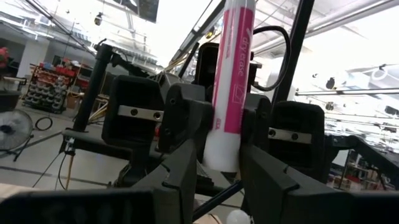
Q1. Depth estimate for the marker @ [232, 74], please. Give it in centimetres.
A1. 10.0 cm

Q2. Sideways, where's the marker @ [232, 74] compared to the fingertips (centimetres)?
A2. right: 0.5 cm

